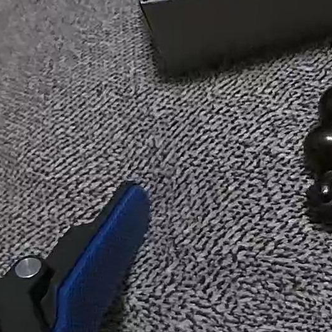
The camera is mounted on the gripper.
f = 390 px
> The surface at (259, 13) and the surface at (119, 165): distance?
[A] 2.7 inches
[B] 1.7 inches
[A] 2.7 inches
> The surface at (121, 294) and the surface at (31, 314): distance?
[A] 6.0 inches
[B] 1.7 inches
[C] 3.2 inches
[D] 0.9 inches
[B] 1.7 inches
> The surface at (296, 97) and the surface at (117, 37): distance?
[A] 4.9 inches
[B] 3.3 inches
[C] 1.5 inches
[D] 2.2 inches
[B] 3.3 inches
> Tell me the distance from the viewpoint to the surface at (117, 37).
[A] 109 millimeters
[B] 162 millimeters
[B] 162 millimeters
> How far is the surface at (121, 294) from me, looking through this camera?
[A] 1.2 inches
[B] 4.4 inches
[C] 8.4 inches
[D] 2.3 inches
[B] 4.4 inches
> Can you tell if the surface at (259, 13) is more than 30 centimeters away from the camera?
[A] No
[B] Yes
[A] No
